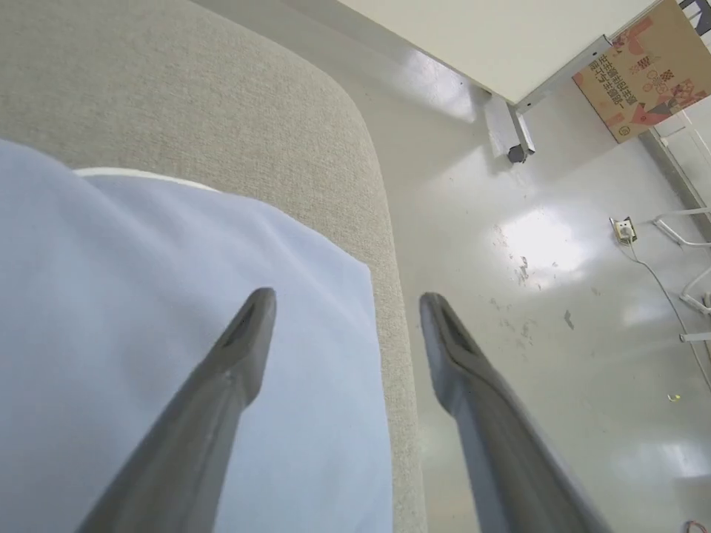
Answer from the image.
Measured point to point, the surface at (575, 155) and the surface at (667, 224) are 81.9 centimetres apart.
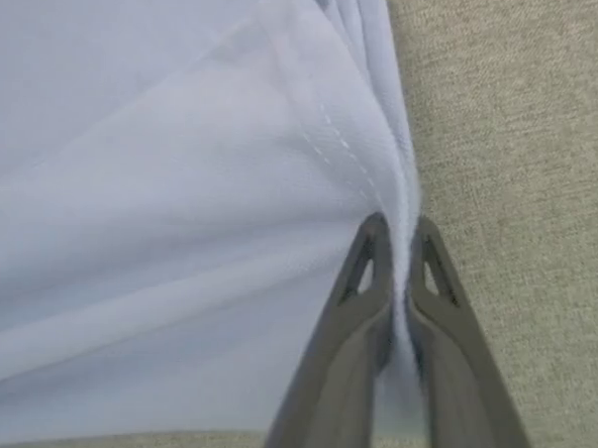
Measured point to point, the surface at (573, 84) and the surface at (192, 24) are 11.7 centimetres apart.
